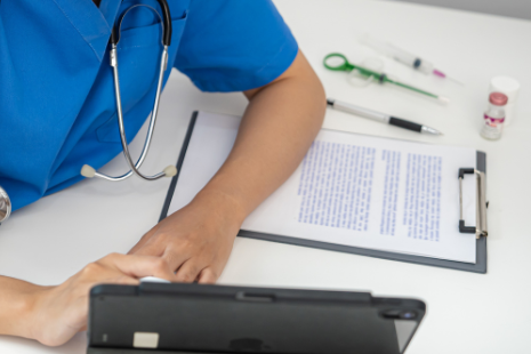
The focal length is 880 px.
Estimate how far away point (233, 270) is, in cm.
80.7
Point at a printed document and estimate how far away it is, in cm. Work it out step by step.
Position in the image: (351, 192)
Endpoints: (184, 165), (474, 210)
Size in pixels = sqrt((474 - 184)^2 + (210 - 165)^2) = 293 px
Real size: about 29.2 cm
Distance = focal length * real size / size in pixels = 880 * 29.2 / 293 = 87.7 cm
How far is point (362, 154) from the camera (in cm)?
91.9
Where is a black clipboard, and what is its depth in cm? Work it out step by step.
Position in the image: (351, 248)
Endpoints: (168, 191), (485, 250)
Size in pixels = sqrt((485 - 168)^2 + (250 - 191)^2) = 322 px
Real size: about 29.7 cm
Distance = focal length * real size / size in pixels = 880 * 29.7 / 322 = 81.2 cm
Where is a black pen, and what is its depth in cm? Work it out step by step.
Position in the image: (381, 117)
Endpoints: (327, 101), (441, 134)
Size in pixels = sqrt((441 - 327)^2 + (134 - 101)^2) = 119 px
Real size: about 13.0 cm
Distance = focal length * real size / size in pixels = 880 * 13.0 / 119 = 96.1 cm
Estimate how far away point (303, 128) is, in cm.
91.7
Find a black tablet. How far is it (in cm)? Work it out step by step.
Position in the image: (252, 321)
Endpoints: (88, 316), (417, 326)
Size in pixels = sqrt((417 - 88)^2 + (326 - 316)^2) = 329 px
Real size: about 23.6 cm
Distance = focal length * real size / size in pixels = 880 * 23.6 / 329 = 63.1 cm
